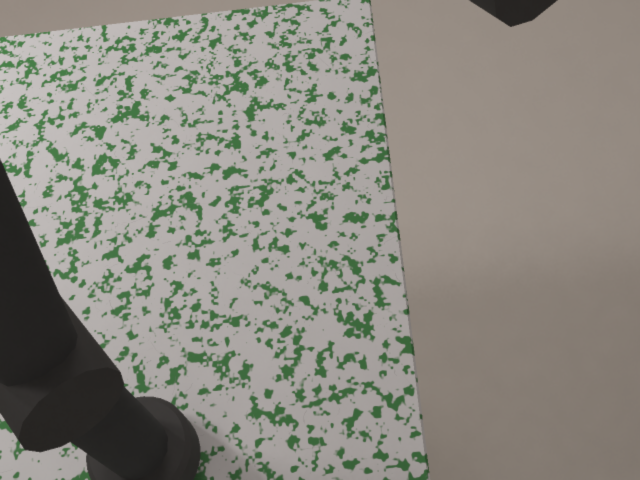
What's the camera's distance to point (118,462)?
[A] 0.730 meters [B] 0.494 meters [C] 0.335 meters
[B] 0.494 meters

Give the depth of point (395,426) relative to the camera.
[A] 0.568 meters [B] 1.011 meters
[A] 0.568 meters

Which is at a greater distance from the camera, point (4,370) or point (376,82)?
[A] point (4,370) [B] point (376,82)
[B] point (376,82)

